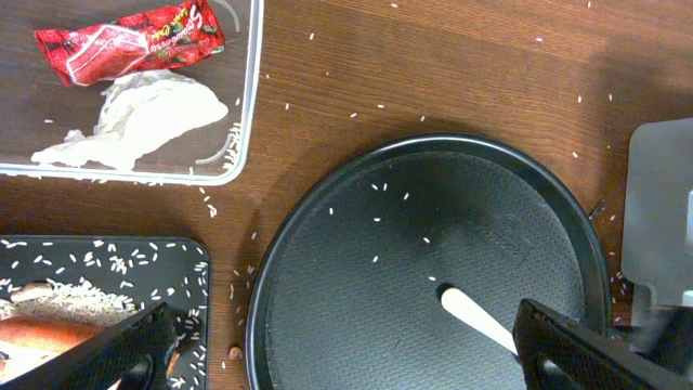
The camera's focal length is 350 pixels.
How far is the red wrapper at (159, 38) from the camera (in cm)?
26.0
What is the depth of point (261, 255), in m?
0.31
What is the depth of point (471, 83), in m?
0.35
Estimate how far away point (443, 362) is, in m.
0.34
